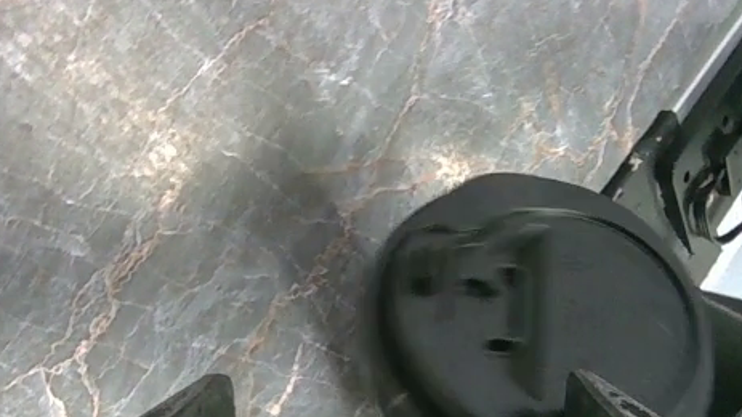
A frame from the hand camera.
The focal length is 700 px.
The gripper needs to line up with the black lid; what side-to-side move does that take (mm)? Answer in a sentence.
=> I need to move sideways to line up with the black lid, and the move is 34 mm to the right.
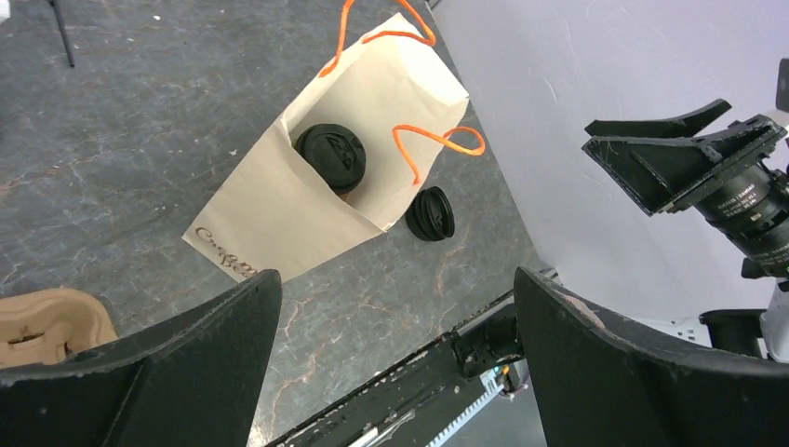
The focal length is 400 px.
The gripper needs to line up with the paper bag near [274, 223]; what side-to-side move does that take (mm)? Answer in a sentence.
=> I need to move sideways to line up with the paper bag, and the move is 107 mm to the left.
